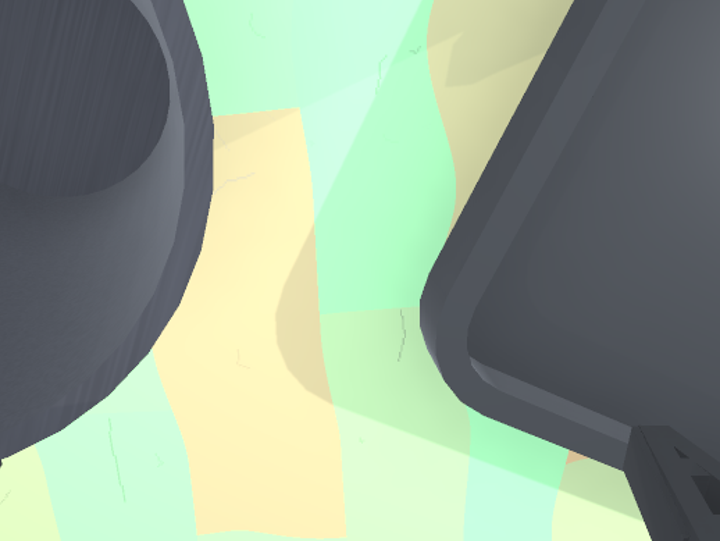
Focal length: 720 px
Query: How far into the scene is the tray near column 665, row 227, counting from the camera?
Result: 18.7 cm.
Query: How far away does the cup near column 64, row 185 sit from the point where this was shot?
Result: 16.4 cm.
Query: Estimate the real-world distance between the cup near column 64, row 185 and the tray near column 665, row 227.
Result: 14.8 cm.
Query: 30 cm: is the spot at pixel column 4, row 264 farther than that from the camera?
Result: No.
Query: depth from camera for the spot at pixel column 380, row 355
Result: 19.1 cm.
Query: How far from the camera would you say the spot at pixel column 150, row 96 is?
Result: 16.1 cm.
